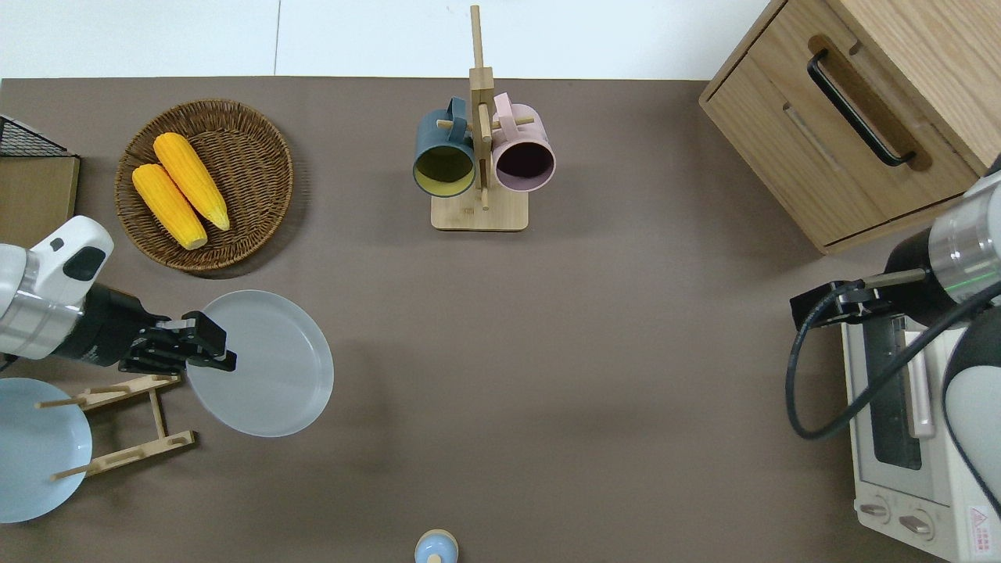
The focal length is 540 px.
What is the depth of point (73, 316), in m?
0.480
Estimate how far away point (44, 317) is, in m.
0.452
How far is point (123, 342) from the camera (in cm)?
50.9
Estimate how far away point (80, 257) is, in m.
0.464
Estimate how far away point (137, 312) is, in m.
0.521
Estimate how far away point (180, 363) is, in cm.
59.2
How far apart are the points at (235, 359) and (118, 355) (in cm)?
12.9
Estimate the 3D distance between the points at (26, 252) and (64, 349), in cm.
9.0
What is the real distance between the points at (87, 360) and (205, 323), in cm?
10.1
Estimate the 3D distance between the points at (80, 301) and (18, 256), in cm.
5.8
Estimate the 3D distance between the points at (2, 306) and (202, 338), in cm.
15.7
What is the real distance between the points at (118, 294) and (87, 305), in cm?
2.8
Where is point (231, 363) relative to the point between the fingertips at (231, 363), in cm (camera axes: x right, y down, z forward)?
0.8, -0.2, -1.6
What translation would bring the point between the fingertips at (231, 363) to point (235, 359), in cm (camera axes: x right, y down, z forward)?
1.2, -0.6, -1.3
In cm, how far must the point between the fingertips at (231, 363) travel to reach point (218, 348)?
3.5
